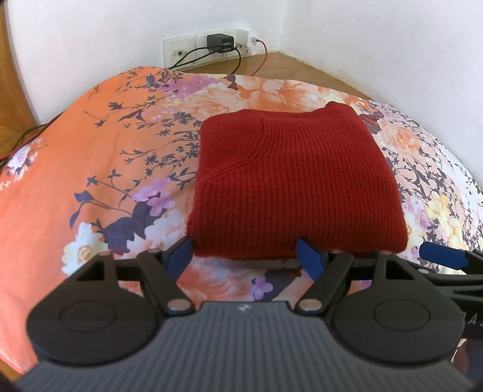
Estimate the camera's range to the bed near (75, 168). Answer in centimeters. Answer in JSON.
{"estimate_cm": 26.5}

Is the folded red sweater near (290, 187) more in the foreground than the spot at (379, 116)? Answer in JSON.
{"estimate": true}

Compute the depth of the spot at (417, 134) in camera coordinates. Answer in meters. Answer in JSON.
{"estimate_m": 0.401}

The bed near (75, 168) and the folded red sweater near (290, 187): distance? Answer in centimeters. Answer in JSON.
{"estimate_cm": 30.5}

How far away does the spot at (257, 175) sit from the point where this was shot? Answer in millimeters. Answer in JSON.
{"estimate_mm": 170}

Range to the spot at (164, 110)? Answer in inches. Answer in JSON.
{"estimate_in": 14.6}

